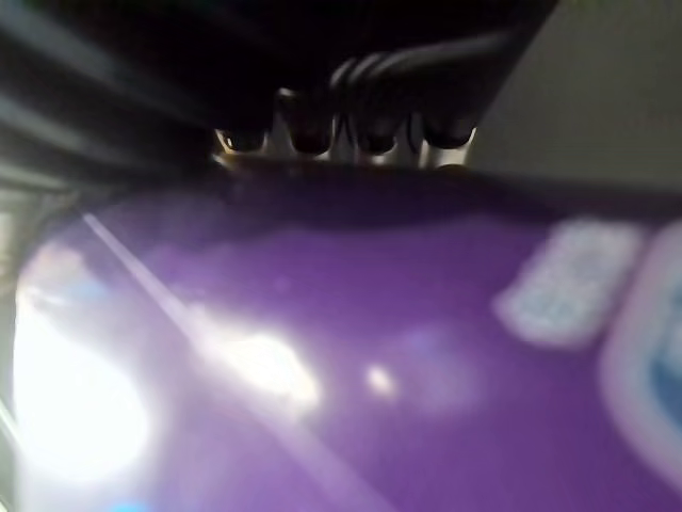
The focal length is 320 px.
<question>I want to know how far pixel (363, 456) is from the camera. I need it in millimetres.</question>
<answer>56 mm</answer>
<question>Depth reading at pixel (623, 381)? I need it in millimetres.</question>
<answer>63 mm</answer>
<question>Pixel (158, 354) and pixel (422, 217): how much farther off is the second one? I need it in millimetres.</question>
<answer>23 mm</answer>
